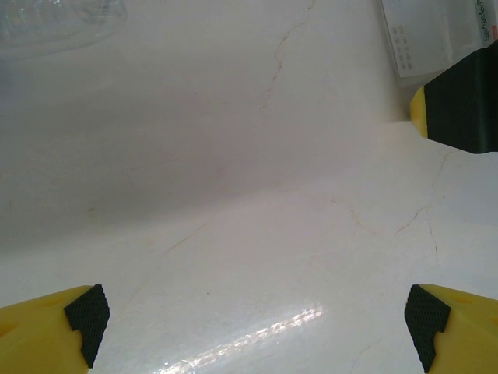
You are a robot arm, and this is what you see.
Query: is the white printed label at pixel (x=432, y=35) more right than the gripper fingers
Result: yes
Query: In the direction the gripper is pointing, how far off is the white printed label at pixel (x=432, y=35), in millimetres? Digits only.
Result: 219
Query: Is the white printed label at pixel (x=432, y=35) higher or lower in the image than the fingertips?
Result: higher
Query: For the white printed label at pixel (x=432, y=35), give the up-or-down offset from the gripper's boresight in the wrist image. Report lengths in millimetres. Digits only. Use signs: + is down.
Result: -76
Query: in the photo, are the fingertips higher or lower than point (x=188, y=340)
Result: higher
